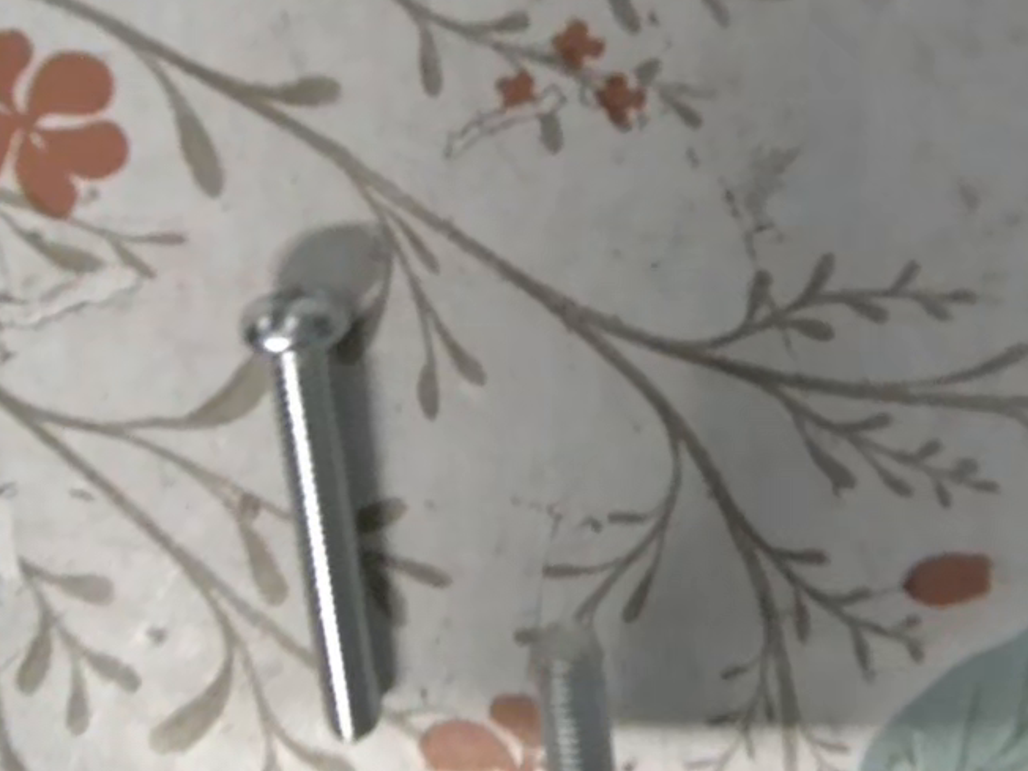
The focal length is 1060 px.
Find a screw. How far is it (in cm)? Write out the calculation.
Location: (295, 324)
Edge pixels: (291, 291), (380, 691)
Size in pixels = √((380 − 291)² + (691 − 291)²) = 410 px
Actual size ≈ 4.0 cm
Depth = focal length × actual size / size in pixels = 1060 × 4.0 / 410 = 10.3 cm
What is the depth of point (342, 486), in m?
0.103
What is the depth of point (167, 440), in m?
0.104
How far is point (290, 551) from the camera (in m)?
0.107
